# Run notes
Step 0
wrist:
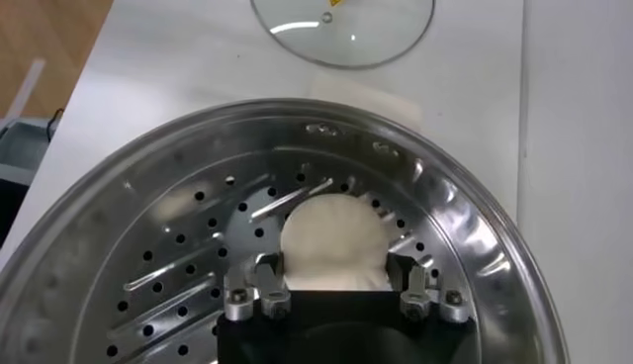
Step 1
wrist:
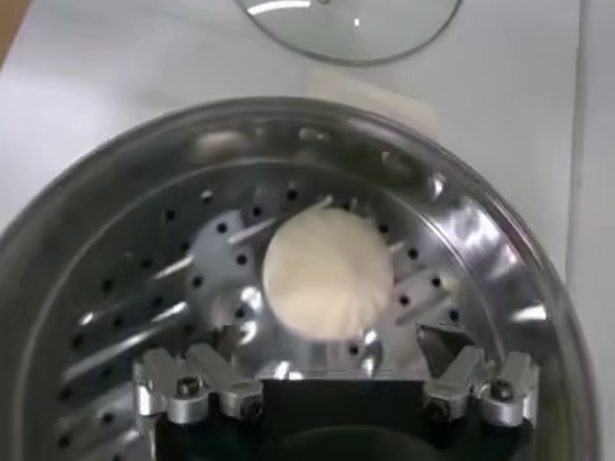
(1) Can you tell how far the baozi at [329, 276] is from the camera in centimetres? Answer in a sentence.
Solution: The depth is 25.0 cm.
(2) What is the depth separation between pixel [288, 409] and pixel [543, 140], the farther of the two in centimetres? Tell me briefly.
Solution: By about 36.3 cm.
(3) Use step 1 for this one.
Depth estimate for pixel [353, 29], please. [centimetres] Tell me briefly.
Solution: 51.9 cm or so.
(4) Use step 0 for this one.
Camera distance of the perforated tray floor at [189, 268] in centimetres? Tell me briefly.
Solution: Roughly 23.2 cm.
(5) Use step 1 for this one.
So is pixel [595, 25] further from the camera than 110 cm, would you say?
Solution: no
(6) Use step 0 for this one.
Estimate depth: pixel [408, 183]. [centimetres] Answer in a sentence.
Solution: The depth is 24.0 cm.
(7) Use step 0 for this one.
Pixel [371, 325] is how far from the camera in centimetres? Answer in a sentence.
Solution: Pixel [371, 325] sits about 13.7 cm away.
